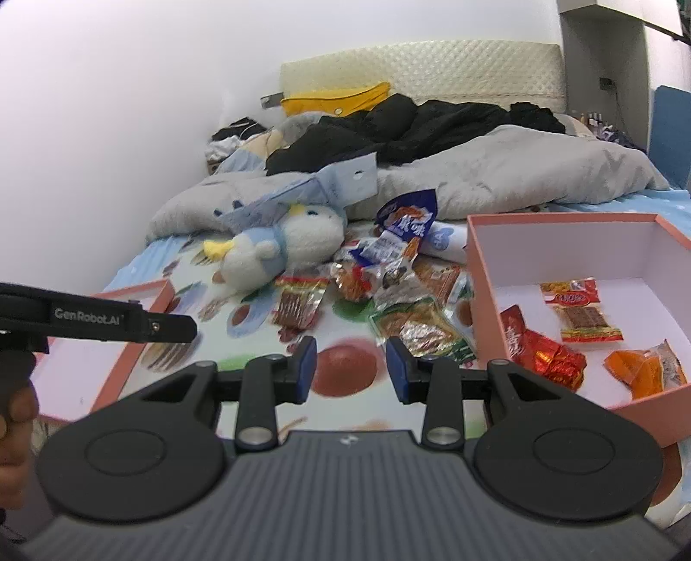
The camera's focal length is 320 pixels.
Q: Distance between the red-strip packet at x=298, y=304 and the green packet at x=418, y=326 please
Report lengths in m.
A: approx 0.173 m
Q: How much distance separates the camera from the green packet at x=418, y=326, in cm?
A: I'd estimate 39.5 cm.
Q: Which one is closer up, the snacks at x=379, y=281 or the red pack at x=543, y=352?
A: The red pack is closest.
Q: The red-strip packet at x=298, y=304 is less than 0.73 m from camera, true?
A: yes
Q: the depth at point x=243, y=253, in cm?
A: About 48.8 cm.
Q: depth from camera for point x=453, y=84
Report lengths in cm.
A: The camera is 161.1 cm from point x=453, y=84.
